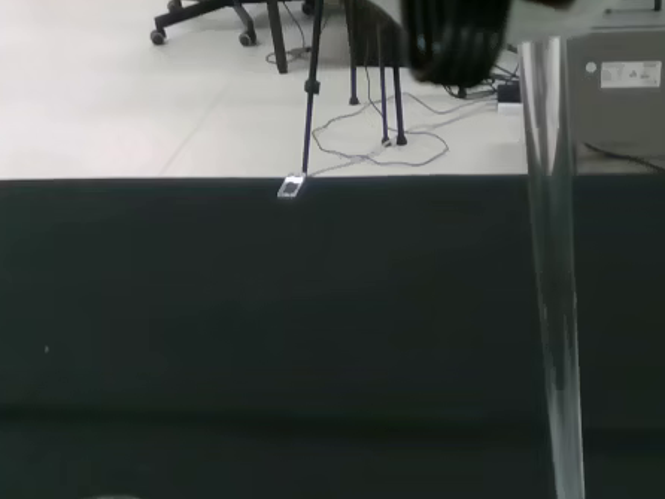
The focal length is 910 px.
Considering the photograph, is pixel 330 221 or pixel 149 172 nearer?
pixel 330 221

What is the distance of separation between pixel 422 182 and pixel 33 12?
11.369 feet

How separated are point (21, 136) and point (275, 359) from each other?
2.387 metres

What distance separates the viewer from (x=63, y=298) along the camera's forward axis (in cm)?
75.0

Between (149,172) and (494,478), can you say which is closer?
(494,478)

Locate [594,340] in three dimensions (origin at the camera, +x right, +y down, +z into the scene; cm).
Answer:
(18.1, 6.3, 62.1)

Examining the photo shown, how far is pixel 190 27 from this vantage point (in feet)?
11.661

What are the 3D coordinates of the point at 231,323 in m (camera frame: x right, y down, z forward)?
(-0.075, 0.056, 0.692)

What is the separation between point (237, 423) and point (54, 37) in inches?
129.73

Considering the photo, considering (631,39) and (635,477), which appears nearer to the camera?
(635,477)

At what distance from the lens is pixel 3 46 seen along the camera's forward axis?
357.1 cm

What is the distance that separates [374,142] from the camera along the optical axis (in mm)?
2603

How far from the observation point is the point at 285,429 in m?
0.586

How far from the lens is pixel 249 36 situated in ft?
10.811

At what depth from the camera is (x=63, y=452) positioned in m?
0.595

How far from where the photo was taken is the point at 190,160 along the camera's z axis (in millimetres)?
2567

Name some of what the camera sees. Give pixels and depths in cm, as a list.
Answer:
- pale floor [90,52]: 340.3 cm
- tripod [354,88]: 291.1 cm
- grey cabinet [655,78]: 210.3 cm
- black cloth [209,306]: 71.7 cm

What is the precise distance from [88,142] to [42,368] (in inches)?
85.18
